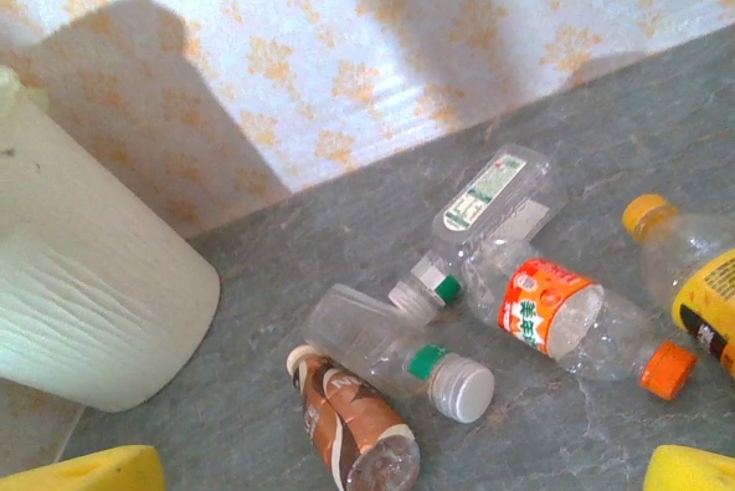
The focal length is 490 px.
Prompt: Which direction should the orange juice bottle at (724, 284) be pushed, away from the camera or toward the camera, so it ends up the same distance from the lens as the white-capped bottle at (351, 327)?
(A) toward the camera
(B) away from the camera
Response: B

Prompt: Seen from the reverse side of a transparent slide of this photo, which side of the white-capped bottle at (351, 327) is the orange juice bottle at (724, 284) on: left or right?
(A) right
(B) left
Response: B

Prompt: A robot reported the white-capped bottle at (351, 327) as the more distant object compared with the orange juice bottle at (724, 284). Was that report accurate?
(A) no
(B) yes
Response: B

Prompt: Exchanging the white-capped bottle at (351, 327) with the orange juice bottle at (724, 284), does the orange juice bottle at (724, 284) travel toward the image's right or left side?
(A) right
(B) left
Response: B

